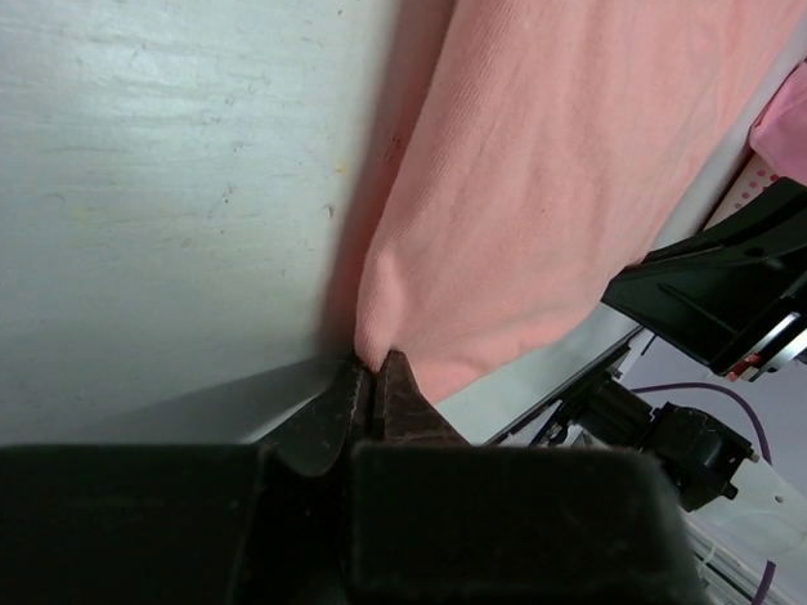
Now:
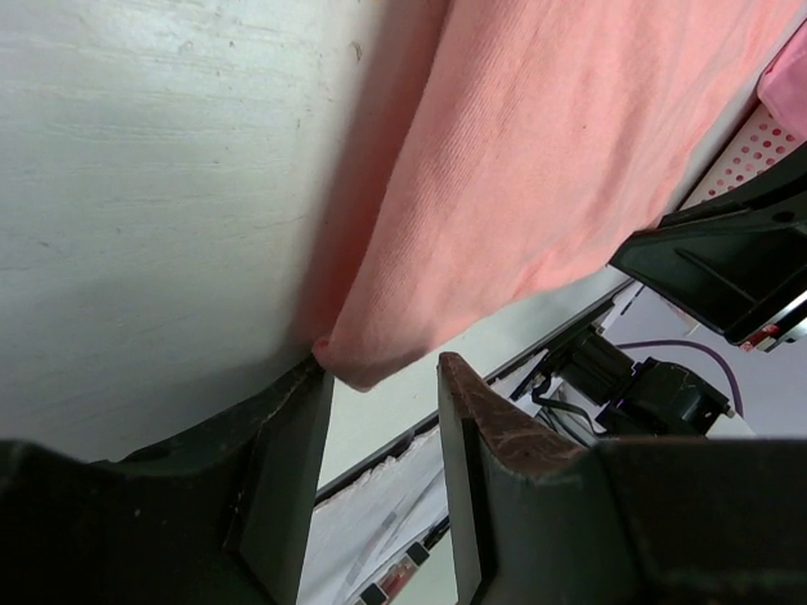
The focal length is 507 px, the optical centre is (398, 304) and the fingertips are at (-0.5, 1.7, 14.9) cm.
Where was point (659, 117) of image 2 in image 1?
[630, 189]
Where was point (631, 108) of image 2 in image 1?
[598, 191]
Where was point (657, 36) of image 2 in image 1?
[605, 133]
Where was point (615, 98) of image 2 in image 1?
[580, 186]
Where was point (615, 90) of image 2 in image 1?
[578, 180]
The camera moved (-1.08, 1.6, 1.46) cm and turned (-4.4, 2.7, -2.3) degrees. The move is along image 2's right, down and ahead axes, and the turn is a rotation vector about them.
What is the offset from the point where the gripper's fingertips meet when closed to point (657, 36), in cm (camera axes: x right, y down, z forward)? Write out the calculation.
Match in image 1: (605, 133)
Lens distortion: small
With the camera's turn undone = (605, 133) rotated by (4.4, -2.7, 2.3) degrees = (591, 100)
Parallax in x = 591 - 657 = -66 px
Pixels from centre = 591 - 398 = 193 px
Depth = (focal length * move right - pixels from centre * move ahead) / parallax = (507 * (-1.08) - 193 * 1.46) / (-66) = (-547.56 - 281.78) / (-66) = -829.34 / (-66) = 12.6 cm
Right of the camera: about 6.5 cm
Down from the camera: about -6.8 cm
From the fingertips = (right, down, depth) - fingertips = (6.5, -6.8, 12.6) - (-0.5, 1.7, 14.9) = (7.0, -8.5, -2.3) cm
Would the fingertips close on that exact spot? no
